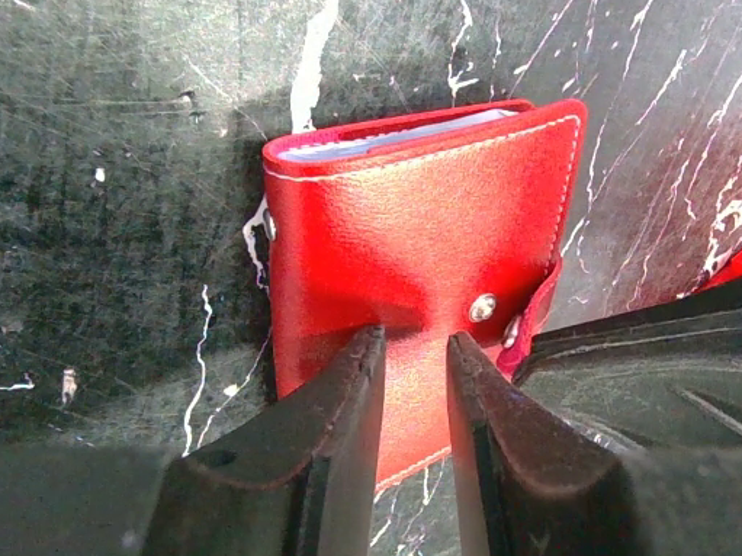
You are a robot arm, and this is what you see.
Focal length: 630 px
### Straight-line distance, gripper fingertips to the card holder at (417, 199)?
38 mm.

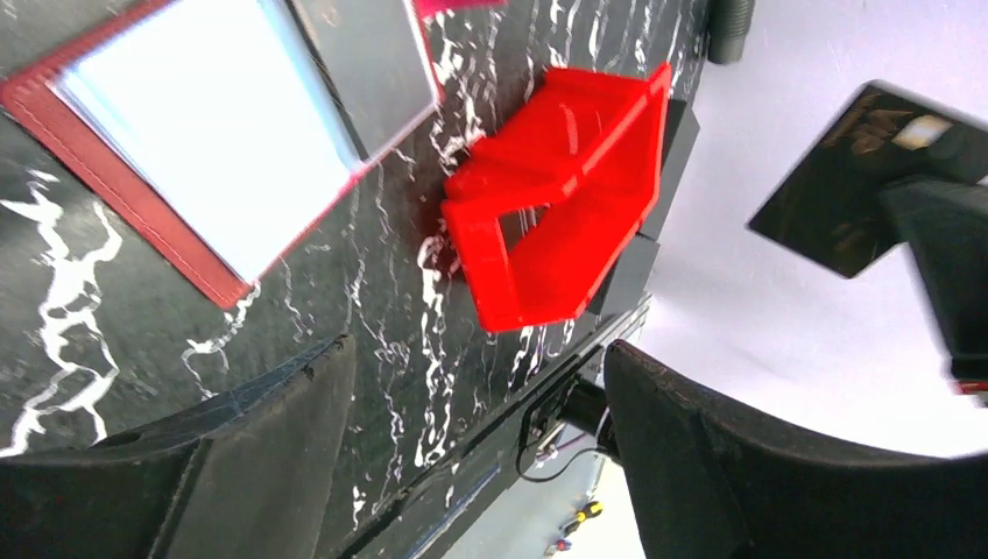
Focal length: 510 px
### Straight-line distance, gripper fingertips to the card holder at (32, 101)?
146 mm.

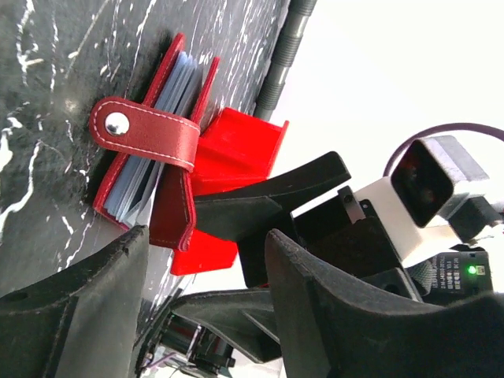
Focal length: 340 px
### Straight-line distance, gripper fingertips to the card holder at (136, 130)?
53 mm.

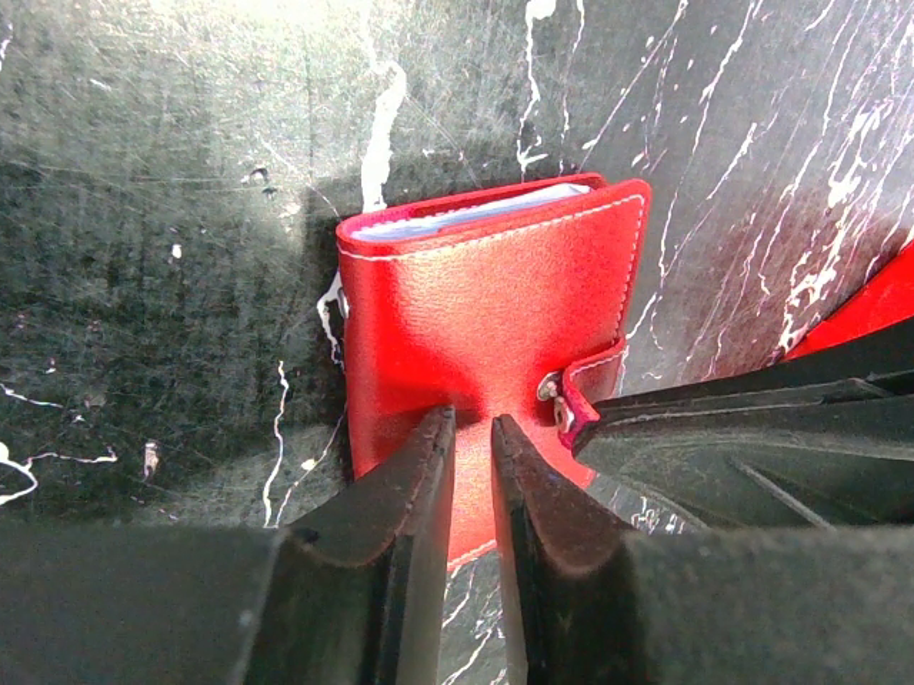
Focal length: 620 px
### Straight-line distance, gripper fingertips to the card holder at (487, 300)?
33 mm.

